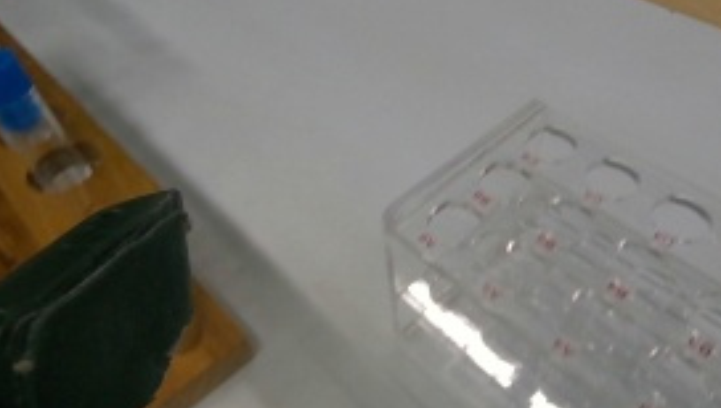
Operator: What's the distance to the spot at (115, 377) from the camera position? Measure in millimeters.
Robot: 70 mm
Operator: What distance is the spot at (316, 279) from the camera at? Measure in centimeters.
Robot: 25.4 cm
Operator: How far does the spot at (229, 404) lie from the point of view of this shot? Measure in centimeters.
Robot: 22.1 cm
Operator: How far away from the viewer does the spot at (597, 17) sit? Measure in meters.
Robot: 0.367 m
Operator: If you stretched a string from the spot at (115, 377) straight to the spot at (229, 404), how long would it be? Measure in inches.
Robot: 6.4 in
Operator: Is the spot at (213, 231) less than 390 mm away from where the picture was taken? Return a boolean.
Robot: true
